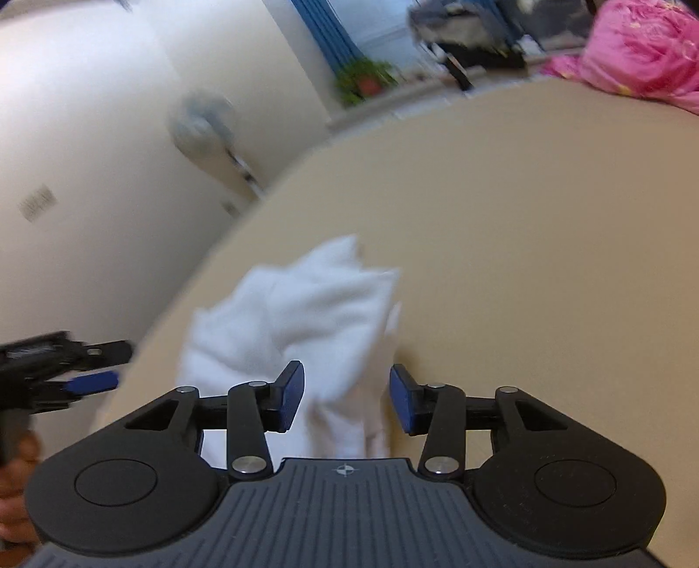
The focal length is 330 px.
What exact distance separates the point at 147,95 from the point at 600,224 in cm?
228.7

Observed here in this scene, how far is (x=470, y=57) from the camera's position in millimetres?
1418

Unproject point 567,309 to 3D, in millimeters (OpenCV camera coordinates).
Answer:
(191, 12, 244)

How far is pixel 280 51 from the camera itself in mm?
1564

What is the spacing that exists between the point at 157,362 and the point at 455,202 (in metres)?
0.585

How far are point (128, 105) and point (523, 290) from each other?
2141 millimetres

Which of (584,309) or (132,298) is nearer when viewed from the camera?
(584,309)

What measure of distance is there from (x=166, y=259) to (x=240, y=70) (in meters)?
1.279

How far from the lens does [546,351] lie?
0.746 feet

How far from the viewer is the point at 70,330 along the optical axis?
1033 millimetres

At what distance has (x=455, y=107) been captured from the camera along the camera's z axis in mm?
1029

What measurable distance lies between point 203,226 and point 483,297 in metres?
1.915

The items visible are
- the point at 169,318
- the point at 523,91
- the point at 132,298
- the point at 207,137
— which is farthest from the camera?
the point at 207,137

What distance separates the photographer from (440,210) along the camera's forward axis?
480 millimetres

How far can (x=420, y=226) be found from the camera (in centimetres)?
46.4

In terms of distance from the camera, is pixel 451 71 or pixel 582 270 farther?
pixel 451 71

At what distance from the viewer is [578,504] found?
4.0 cm

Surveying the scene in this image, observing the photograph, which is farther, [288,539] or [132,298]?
[132,298]

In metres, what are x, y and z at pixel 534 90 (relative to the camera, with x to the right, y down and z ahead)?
(0.652, -0.731, 0.860)

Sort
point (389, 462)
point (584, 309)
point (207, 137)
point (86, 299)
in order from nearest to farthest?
point (389, 462) < point (584, 309) < point (86, 299) < point (207, 137)

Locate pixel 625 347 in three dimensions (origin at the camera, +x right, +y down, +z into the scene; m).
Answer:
(0.215, 0.040, 0.187)

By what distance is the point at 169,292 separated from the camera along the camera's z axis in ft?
5.188

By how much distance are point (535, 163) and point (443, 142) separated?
32.8 cm
